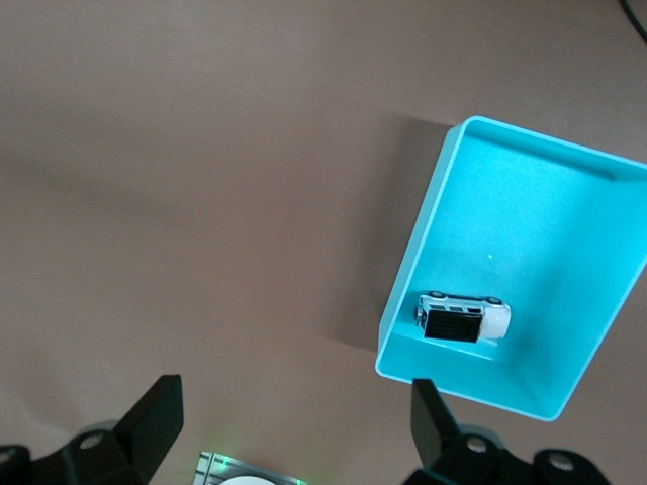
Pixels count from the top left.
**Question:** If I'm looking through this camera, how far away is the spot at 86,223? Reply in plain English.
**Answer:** In this image, the depth of the spot at 86,223 is roughly 22.2 in.

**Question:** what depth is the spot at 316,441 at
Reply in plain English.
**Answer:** Measured from the camera, the spot at 316,441 is 25.6 in away.

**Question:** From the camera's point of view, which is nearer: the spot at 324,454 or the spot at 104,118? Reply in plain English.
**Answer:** Of the spot at 324,454 and the spot at 104,118, the shallower in depth is the spot at 104,118.

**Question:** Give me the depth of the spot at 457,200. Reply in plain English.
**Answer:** The estimated depth of the spot at 457,200 from the camera is 20.4 in.

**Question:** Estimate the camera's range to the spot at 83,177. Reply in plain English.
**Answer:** The range from the camera to the spot at 83,177 is 21.4 in.

